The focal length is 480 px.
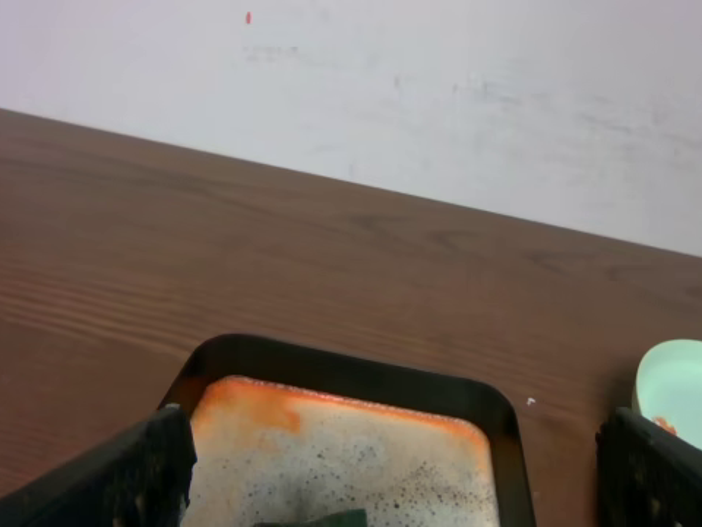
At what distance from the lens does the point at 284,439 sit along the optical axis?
26.9 centimetres

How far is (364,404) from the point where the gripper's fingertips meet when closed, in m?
0.21

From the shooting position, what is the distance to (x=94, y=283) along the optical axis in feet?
1.24

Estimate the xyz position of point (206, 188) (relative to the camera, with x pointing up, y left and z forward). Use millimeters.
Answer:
(83, 157, 541)

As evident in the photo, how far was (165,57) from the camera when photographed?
1.870 feet

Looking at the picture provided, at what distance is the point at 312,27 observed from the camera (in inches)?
20.73

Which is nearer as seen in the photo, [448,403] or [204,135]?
[448,403]

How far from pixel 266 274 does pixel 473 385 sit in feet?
0.69

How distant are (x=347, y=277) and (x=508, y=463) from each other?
21.6cm

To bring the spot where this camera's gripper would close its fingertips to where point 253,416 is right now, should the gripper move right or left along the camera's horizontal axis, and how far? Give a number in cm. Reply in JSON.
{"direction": "left", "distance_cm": 6.3}

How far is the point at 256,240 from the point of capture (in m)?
0.47

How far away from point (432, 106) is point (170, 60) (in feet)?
1.01

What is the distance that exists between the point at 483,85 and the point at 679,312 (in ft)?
1.07

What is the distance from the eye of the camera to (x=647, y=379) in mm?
324

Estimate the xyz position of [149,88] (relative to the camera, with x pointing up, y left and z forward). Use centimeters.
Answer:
(21.0, 23.9, 59.2)

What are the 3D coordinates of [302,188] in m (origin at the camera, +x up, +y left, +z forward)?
(0.091, 0.057, 0.581)

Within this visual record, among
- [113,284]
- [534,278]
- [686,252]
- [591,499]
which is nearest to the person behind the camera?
[591,499]

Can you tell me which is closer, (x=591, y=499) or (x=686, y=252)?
(x=591, y=499)

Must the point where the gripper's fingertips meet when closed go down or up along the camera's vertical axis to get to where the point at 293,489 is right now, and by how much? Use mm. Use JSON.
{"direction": "down", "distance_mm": 82}

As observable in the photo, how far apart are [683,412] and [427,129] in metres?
0.39

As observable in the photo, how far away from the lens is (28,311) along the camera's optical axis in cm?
34.3

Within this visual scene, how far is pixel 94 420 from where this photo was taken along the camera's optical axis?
276 mm

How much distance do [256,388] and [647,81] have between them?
1.714 feet

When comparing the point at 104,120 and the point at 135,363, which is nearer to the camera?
the point at 135,363

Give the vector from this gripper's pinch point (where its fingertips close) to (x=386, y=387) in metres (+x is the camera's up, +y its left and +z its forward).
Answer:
(-0.043, -0.015, 0.201)

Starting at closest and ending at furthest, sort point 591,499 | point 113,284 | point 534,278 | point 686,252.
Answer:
1. point 591,499
2. point 113,284
3. point 534,278
4. point 686,252

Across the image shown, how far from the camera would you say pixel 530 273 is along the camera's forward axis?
491 millimetres
